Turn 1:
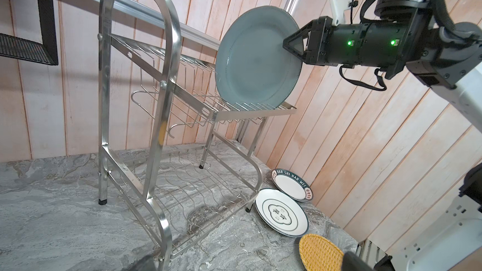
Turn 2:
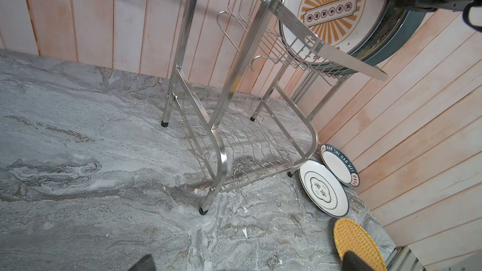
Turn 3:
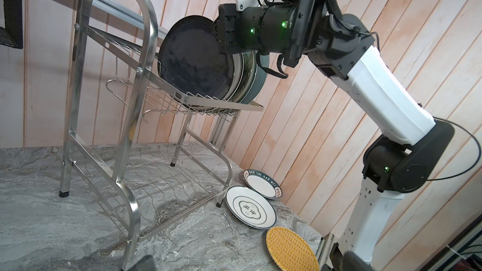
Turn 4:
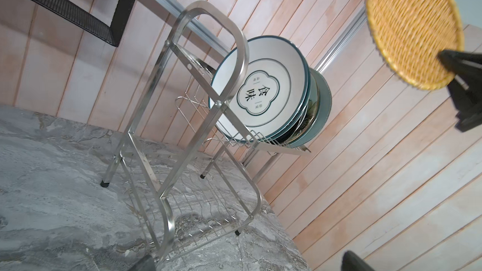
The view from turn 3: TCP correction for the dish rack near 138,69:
144 millimeters left, 73 millimeters up
